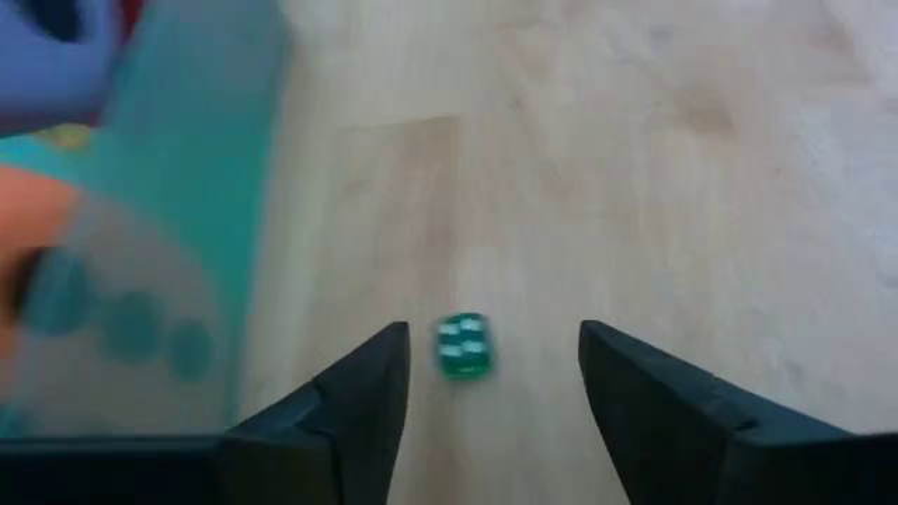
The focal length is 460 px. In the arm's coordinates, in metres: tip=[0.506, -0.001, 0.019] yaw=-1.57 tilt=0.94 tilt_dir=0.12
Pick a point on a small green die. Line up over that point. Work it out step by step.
Small green die: at (463, 345)
Spot straight below the gripper: (498, 355)
Gap right in the picture ≈ -0.009 m
Gap up in the picture ≈ 0.002 m
Picture right, in the arm's axes = (cos(yaw), sin(yaw)) = (cos(-1.57), sin(-1.57)) = (0.001, -1.000)
Picture up, in the arm's axes = (-sin(yaw), cos(yaw)) = (1.000, 0.001)
Move = gap right × picture right + gap up × picture up = -0.009 × (0.001, -1.000) + 0.002 × (1.000, 0.001) = (0.002, 0.009) m
New position = tip + move = (0.506, -0.001) + (0.002, 0.009) = (0.508, 0.008) m
Distance to move = √(0.002² + 0.009²) = 0.009 m
Already lined up (within 0.02 m)? 0.009 < 0.02, so yes
